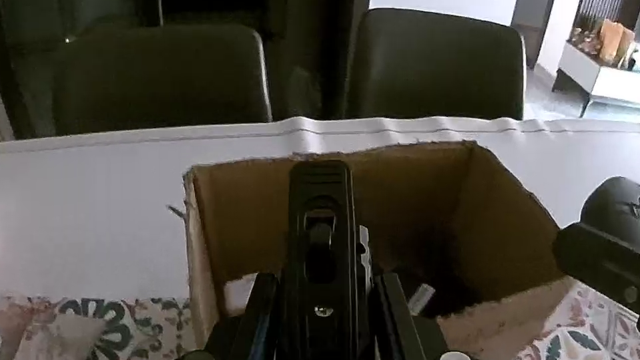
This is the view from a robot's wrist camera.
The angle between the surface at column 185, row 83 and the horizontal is 64 deg.
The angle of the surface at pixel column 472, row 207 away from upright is 0 deg.
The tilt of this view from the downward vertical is 50 deg.
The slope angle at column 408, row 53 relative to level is 65 deg.
